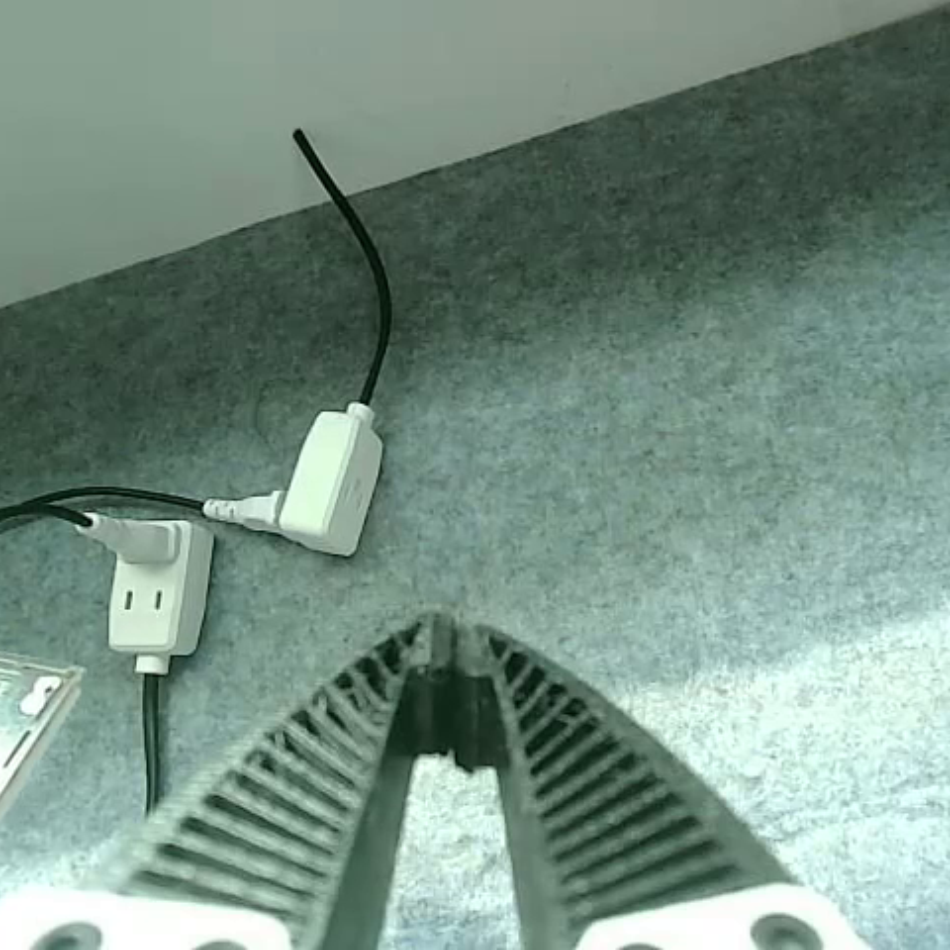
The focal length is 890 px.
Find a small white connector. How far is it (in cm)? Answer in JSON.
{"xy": [165, 555], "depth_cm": 33.2}
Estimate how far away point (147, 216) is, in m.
0.395
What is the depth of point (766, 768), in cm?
29.2
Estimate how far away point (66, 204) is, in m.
0.378
